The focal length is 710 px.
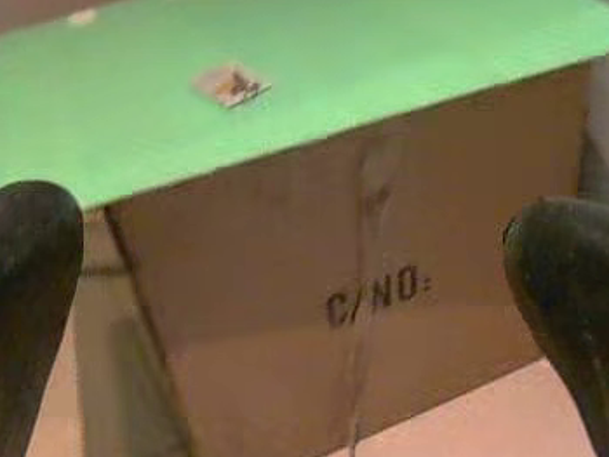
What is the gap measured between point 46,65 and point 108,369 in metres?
0.48

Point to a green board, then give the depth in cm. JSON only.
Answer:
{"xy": [294, 65], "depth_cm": 65.9}

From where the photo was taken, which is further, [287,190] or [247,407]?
[247,407]

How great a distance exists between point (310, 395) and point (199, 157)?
386 millimetres

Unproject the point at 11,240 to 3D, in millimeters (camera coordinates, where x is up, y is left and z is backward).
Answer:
(-1, 34, -78)

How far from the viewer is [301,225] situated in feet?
2.15

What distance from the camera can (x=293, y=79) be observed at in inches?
25.07

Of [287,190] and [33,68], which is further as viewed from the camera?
[33,68]

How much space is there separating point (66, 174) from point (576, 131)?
523 millimetres

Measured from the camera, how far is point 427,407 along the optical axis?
0.95 meters

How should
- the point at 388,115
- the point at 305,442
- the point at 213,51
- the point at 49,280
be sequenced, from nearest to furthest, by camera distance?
the point at 49,280 → the point at 388,115 → the point at 213,51 → the point at 305,442

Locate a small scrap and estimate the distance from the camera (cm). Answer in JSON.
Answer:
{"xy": [228, 82], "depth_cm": 64.8}

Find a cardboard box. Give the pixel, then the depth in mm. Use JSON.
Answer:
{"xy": [385, 273], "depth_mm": 756}

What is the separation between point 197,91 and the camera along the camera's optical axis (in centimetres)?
64.4

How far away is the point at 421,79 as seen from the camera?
24.02 inches

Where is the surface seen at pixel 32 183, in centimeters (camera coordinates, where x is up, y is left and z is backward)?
(0.6, 3.8, -9.5)

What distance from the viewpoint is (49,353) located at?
3.60 inches

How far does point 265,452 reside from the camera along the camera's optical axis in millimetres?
867

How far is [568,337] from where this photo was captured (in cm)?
9.1

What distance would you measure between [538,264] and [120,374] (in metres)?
1.01
